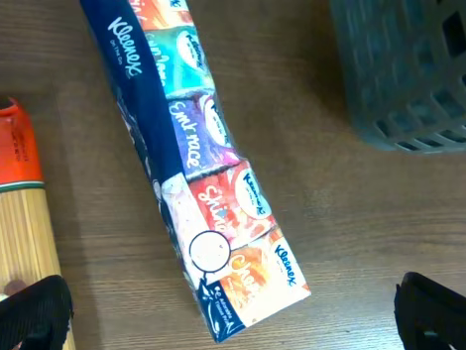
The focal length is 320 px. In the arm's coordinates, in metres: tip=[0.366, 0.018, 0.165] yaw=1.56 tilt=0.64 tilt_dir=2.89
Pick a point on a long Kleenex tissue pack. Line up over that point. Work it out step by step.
Long Kleenex tissue pack: at (241, 268)
Going straight down, the gripper lands at: (207, 260)
Gap right in the image ≈ 0.023 m
Gap up in the image ≈ -0.006 m
Image right, in the arm's axes = (cos(yaw), sin(yaw)) = (cos(1.56), sin(1.56)) = (0.011, 1.000)
Image up, in the arm's axes = (-sin(yaw), cos(yaw)) = (-1.000, 0.011)
Move = gap right · image right + gap up · image up = 0.023 · (0.011, 1.000) + (-0.006) · (-1.000, 0.011) = (0.006, 0.023) m
Goal = tip + move = (0.366, 0.018) + (0.006, 0.023) = (0.372, 0.041) m
Distance to move = √(0.006² + 0.023²) = 0.024 m
Lined up to begin with (within 0.02 m)? 0.024 ≥ 0.02, so no
